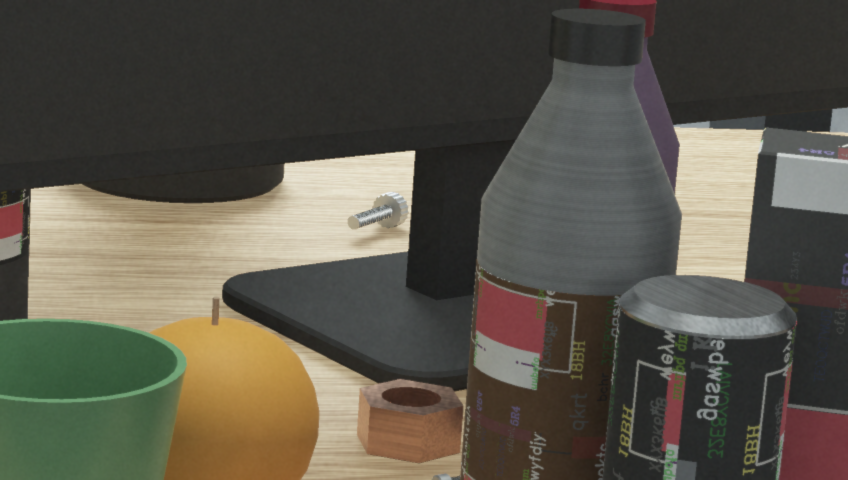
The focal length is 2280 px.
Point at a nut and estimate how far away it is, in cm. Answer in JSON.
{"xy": [409, 421], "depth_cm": 90.4}
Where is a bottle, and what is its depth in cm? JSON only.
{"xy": [565, 259], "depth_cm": 71.3}
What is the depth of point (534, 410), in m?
0.727
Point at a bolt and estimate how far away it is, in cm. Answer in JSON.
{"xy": [382, 212], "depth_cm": 124.6}
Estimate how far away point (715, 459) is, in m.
0.667
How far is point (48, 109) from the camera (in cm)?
93.0
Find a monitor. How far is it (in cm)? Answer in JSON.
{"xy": [364, 100], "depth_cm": 102.6}
